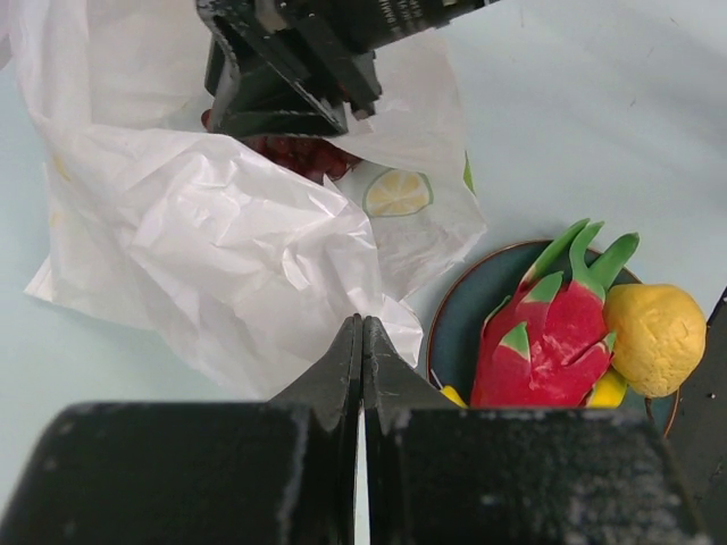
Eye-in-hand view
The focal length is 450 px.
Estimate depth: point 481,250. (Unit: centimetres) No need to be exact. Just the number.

41

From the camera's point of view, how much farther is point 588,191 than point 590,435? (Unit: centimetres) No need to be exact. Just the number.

39

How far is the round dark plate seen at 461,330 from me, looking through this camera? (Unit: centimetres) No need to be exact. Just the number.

38

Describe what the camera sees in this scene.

A gripper's dark jaws are at the bottom of the view, above a pale table. A crumpled white plastic bag with something dark red inside lies on the table, with another black mechanical gripper over it. To the right, a dark round plate holds a dragon fruit and some yellow items.

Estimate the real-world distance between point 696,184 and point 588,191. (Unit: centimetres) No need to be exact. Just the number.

11

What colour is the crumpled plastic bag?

Mostly white

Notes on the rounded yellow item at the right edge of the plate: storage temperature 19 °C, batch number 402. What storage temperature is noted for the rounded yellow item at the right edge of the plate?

Its noted storage temperature is 19 °C.

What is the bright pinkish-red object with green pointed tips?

It is a dragon fruit, either real or a replica.

